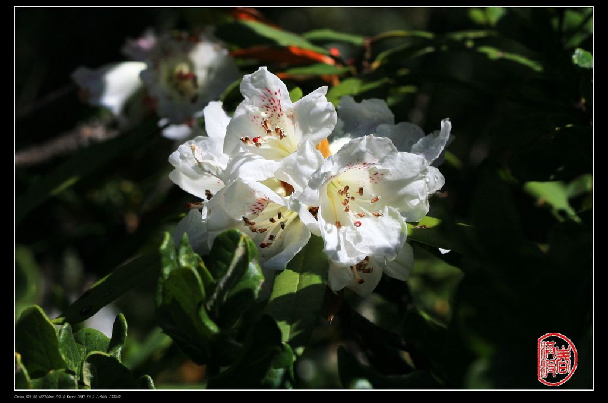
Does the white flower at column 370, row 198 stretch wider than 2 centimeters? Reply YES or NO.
YES
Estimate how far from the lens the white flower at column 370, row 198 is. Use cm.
41.7 centimeters
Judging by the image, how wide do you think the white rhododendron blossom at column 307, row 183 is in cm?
11.9 centimeters
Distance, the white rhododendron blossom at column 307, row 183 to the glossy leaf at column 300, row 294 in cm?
4.8 centimeters
